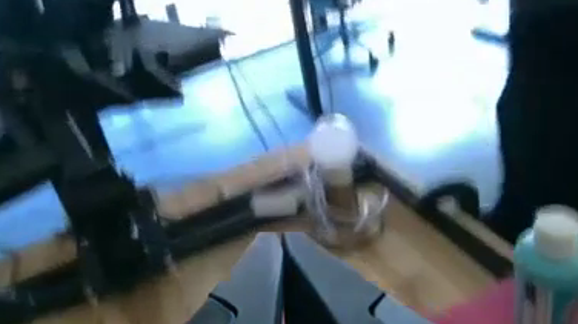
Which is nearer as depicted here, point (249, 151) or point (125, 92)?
point (125, 92)

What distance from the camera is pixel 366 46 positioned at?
3.44 metres

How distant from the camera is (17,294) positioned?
23.54 inches

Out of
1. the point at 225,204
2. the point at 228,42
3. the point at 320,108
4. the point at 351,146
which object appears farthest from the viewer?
the point at 320,108

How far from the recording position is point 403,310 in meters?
0.07

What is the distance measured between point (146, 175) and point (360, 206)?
2.15 metres

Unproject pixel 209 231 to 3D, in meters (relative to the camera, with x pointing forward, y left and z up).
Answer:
(0.675, 0.109, -0.094)

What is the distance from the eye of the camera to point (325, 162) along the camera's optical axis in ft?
1.94

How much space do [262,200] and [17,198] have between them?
0.46 metres

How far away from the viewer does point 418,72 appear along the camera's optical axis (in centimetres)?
309.9

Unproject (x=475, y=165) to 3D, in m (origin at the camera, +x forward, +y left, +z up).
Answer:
(2.193, -0.783, -0.013)

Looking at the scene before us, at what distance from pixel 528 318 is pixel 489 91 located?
2.52 m

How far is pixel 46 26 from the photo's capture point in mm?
442

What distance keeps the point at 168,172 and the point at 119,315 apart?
6.709ft

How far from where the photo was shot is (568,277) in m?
0.36

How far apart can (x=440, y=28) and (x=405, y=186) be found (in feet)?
10.75

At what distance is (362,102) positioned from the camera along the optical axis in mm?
2907

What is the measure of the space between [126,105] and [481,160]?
2.04m

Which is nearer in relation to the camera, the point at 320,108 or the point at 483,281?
the point at 483,281

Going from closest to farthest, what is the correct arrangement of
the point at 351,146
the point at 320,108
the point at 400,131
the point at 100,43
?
the point at 100,43 → the point at 351,146 → the point at 400,131 → the point at 320,108

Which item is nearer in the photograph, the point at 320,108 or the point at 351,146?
the point at 351,146

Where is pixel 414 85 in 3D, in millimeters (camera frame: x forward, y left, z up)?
(2968, -715, 444)

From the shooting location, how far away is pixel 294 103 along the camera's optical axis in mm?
3009
